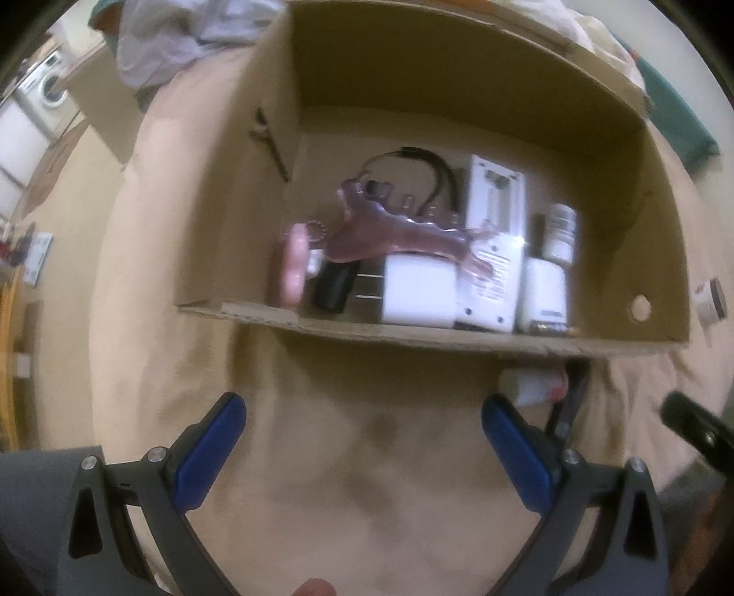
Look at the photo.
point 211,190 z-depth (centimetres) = 8.1
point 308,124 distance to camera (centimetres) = 18.1
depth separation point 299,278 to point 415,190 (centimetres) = 3.6
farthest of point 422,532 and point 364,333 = point 422,532
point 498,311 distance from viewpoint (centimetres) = 16.0
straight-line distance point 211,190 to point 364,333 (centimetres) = 7.1
